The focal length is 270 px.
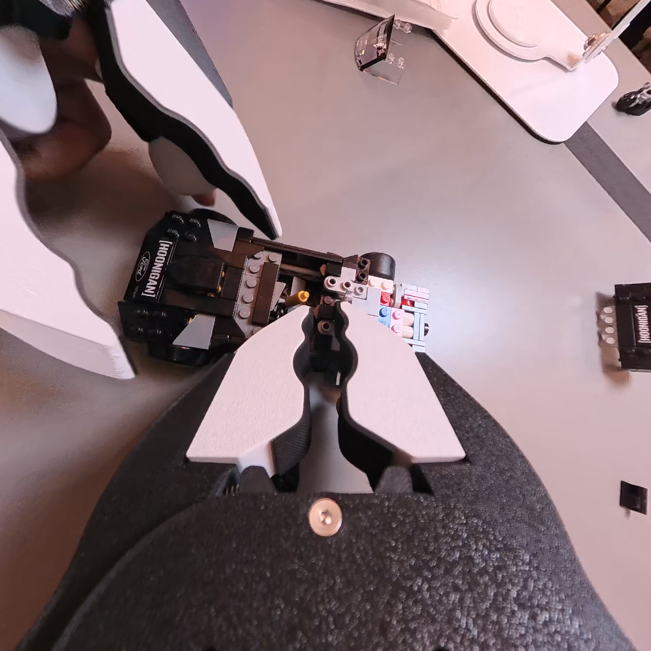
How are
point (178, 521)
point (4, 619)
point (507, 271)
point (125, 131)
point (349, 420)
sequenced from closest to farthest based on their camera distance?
point (178, 521), point (349, 420), point (4, 619), point (125, 131), point (507, 271)

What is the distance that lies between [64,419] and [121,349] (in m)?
0.075

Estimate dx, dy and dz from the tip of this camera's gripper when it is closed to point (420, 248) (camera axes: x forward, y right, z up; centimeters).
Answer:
(4.9, 6.8, 4.7)

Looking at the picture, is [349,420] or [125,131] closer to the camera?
[349,420]

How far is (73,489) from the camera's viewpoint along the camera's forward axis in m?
0.125

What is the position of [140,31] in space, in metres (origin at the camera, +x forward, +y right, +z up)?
(0.089, -0.060, 0.096)

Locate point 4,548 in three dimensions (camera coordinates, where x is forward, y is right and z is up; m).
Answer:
(0.116, -0.136, -0.095)

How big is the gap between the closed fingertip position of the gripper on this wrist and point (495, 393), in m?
0.129

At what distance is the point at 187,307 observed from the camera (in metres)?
0.123

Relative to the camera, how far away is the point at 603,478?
18.2 centimetres

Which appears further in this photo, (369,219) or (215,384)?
(369,219)

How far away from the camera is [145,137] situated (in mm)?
127

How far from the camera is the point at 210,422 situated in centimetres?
7.1

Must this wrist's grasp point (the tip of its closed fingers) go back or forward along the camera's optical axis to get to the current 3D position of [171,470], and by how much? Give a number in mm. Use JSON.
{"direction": "back", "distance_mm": 84}

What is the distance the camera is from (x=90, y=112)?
12.0cm

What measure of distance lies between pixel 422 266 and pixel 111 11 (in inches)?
7.07

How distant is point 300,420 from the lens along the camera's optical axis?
72 mm

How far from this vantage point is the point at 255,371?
87 millimetres

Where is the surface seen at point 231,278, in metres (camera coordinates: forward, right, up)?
(0.130, -0.045, 0.022)

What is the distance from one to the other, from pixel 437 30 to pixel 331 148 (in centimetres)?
16.8

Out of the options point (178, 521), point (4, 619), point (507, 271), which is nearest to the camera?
point (178, 521)

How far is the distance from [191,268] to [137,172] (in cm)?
9.5

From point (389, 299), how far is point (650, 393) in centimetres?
22.6

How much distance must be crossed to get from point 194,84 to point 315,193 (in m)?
0.093

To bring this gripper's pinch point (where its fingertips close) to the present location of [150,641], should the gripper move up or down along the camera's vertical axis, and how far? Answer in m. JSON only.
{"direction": "down", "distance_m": 0.051}

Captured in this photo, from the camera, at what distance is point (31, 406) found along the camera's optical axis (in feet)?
0.422

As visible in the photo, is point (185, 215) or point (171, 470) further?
point (185, 215)
